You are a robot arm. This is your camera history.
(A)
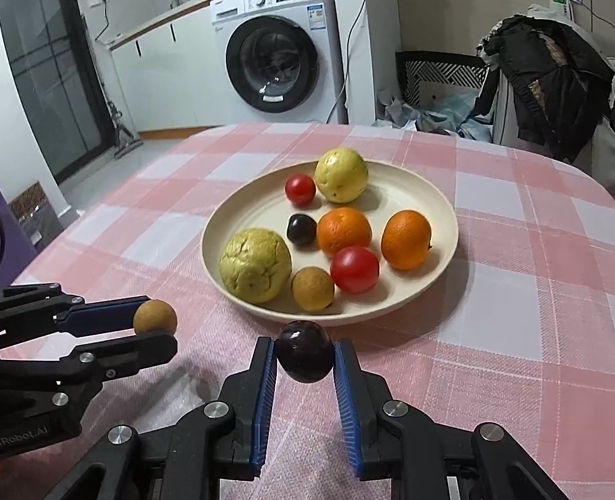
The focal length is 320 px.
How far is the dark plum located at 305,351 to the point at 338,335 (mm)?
86 millimetres

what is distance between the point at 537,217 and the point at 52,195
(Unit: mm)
1778 millimetres

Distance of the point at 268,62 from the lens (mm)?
1362 millimetres

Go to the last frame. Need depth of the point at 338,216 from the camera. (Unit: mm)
220 millimetres

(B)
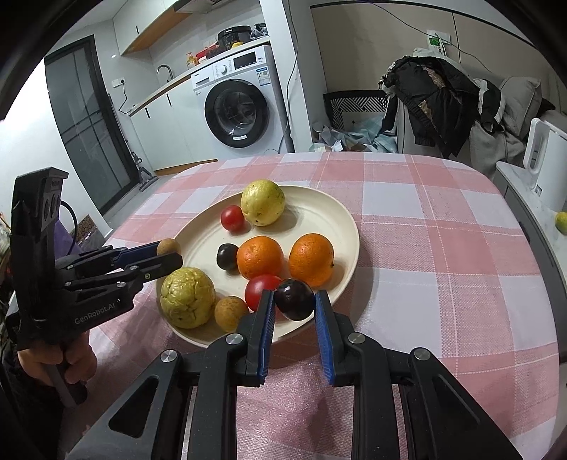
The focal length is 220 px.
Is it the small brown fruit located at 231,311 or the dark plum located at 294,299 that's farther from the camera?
The small brown fruit

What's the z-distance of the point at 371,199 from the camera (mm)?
245 millimetres

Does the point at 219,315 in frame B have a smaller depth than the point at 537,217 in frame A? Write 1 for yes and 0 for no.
1

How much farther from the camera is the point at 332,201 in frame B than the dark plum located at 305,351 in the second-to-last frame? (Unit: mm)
106 millimetres

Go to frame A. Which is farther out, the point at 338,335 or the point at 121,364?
The point at 338,335

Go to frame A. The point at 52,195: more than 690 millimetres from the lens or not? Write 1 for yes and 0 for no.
1

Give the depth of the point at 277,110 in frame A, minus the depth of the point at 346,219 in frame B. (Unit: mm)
1154 millimetres

